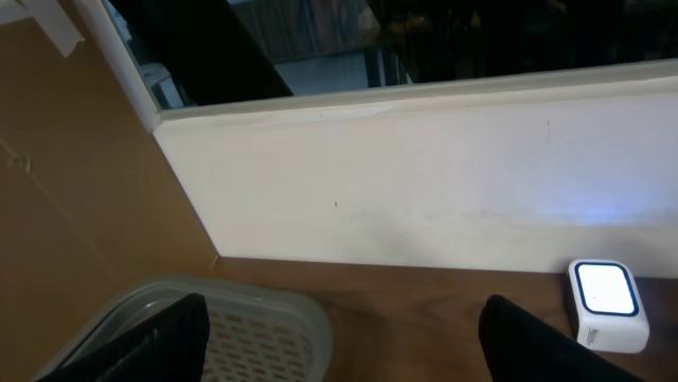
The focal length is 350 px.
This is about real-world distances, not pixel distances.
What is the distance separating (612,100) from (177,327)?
0.587 m

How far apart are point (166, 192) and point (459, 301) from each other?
0.629 meters

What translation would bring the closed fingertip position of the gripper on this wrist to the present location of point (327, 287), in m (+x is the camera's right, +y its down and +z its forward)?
(-0.029, 0.172, 0.647)

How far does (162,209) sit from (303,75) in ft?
1.312

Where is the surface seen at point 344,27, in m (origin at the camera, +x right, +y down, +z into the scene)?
(0.005, -0.255, 0.532)

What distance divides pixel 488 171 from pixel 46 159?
2.244ft

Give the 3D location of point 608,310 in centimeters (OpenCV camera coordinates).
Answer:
(40.8, 18.1, 52.0)

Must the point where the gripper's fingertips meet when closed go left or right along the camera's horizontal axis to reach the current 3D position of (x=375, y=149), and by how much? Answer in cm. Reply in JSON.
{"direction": "right", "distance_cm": 5.9}

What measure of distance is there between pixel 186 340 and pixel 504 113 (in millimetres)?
532

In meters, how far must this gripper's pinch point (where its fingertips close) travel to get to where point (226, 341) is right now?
0.432

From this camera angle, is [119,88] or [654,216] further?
[119,88]

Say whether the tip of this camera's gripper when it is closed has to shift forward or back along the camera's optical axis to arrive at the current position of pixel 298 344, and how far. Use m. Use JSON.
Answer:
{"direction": "forward", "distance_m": 0.304}

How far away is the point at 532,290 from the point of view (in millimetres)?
645

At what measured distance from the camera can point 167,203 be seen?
2.351 ft

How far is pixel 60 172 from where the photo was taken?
51.9cm

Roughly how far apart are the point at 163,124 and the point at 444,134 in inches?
21.05

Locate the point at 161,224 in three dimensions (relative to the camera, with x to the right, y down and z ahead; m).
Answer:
(-0.369, 0.067, 0.702)

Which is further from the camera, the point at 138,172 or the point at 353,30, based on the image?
the point at 138,172

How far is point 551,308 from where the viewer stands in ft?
1.998

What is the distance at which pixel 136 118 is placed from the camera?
2.112 ft

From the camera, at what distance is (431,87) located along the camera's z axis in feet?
1.800

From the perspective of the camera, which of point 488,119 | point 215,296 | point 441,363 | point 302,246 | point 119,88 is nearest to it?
point 215,296

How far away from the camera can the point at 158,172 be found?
693 millimetres

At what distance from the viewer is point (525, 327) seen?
0.074 meters

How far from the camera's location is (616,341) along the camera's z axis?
1.707 feet

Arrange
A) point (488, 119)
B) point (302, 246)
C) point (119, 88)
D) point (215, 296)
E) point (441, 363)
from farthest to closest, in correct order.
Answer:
point (302, 246)
point (119, 88)
point (441, 363)
point (488, 119)
point (215, 296)

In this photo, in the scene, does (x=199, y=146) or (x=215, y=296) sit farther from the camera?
(x=199, y=146)
